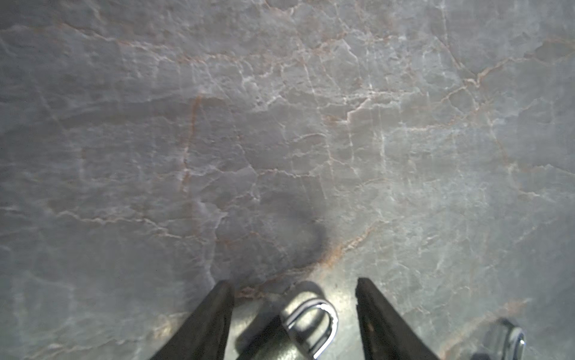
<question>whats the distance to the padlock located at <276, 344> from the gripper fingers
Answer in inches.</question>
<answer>Around 1.0 inches, I'd say.</answer>
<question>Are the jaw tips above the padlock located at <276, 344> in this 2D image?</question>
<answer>Yes.</answer>
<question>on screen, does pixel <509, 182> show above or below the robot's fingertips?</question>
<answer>Pixel <509, 182> appears above the robot's fingertips in the picture.</answer>
